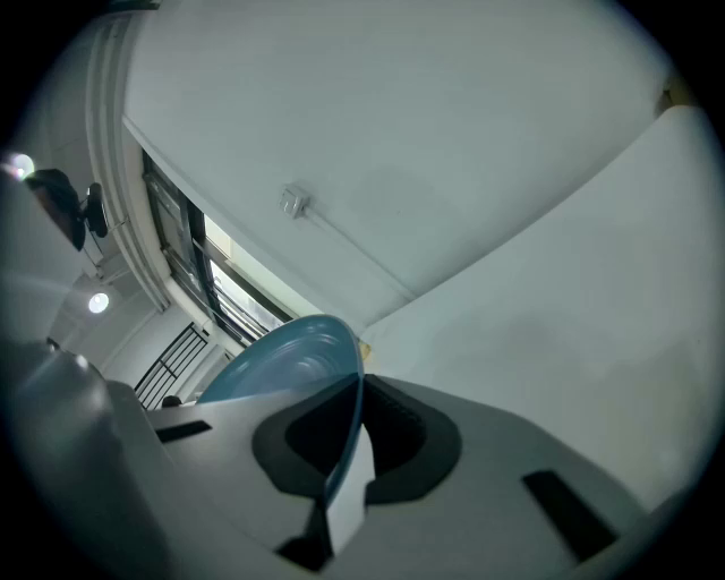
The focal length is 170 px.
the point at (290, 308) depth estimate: 1.57 m
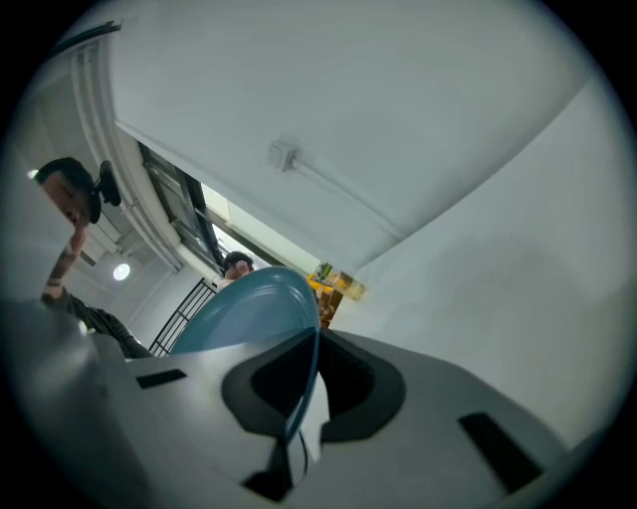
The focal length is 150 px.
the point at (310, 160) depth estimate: 0.44 m
